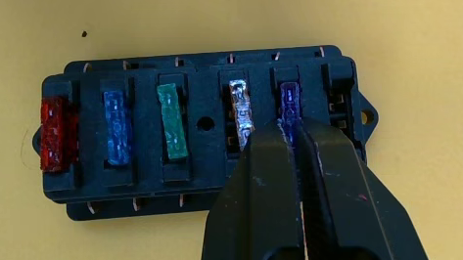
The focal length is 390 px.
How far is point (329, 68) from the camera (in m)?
0.114
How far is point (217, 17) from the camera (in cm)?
13.8
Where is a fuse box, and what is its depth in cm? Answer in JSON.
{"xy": [142, 136], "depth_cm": 10.8}
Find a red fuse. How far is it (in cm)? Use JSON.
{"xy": [59, 118], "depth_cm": 10.2}
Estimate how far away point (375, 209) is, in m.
0.064
